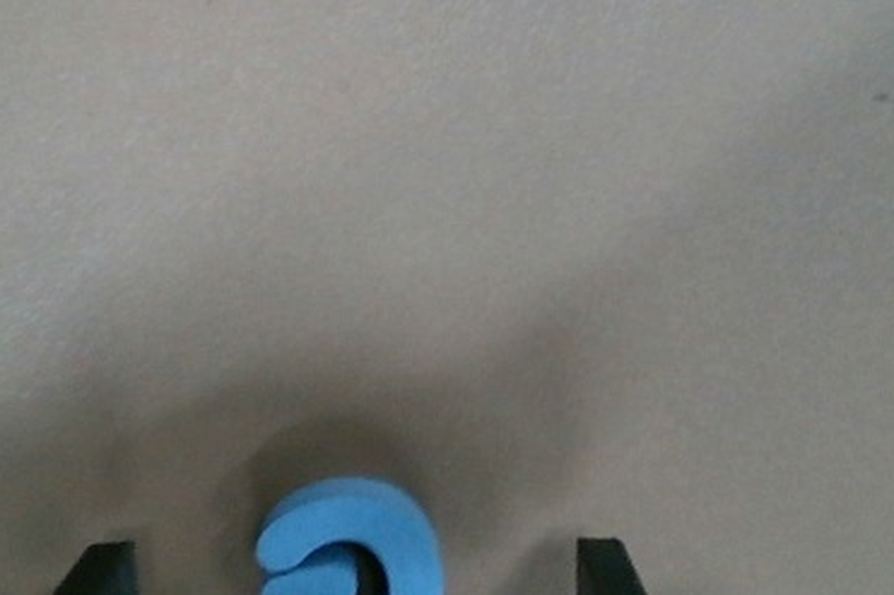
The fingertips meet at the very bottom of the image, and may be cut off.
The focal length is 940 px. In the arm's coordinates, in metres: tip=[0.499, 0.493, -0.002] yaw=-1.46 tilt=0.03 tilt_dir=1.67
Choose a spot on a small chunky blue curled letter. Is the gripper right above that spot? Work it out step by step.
Small chunky blue curled letter: pixel (345, 548)
Going straight down, the gripper lands at: (356, 571)
Gap right in the picture ≈ -0.001 m
Gap up in the picture ≈ 0.005 m
Picture right, in the arm's axes = (cos(yaw), sin(yaw)) = (cos(-1.46), sin(-1.46)) = (0.111, -0.994)
Picture up, in the arm's axes = (-sin(yaw), cos(yaw)) = (0.994, 0.111)
Move = gap right × picture right + gap up × picture up = -0.001 × (0.111, -0.994) + 0.005 × (0.994, 0.111) = (0.005, 0.002) m
New position = tip + move = (0.499, 0.493) + (0.005, 0.002) = (0.504, 0.495) m
Distance to move = √(0.005² + 0.002²) = 0.005 m
Lined up (within 0.02 m)? 0.005 < 0.02, so yes
